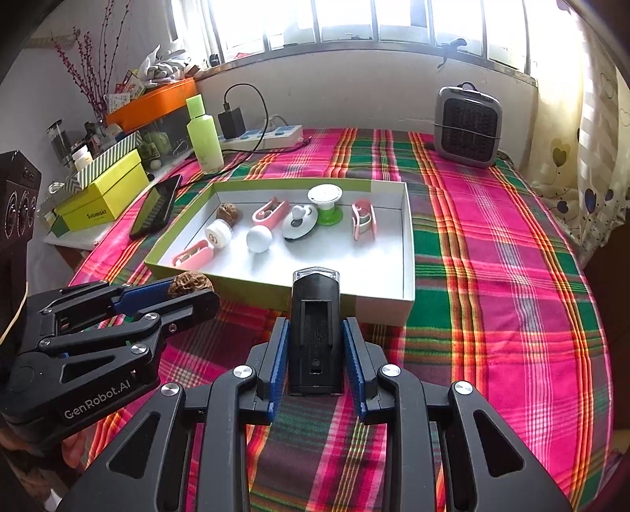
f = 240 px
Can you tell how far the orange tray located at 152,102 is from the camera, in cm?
Close to 39.1 cm.
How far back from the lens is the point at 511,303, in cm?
I'd say 15.8 cm.
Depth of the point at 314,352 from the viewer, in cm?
It's about 10.4 cm away.
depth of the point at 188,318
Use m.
Close to 0.114 m.
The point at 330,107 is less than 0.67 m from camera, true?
yes
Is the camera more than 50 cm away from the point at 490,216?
no
